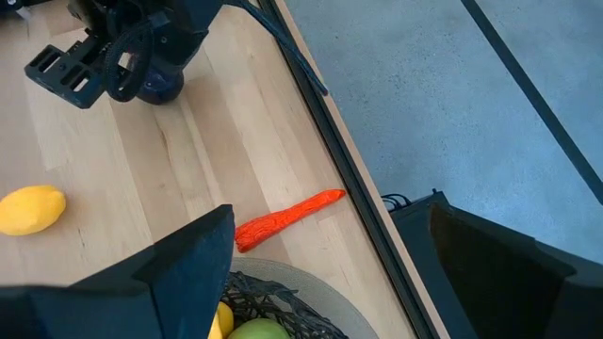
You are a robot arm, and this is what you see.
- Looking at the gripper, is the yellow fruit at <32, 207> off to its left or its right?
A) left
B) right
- A
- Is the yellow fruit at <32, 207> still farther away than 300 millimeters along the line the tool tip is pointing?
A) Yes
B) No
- B
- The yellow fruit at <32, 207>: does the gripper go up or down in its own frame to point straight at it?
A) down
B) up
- A
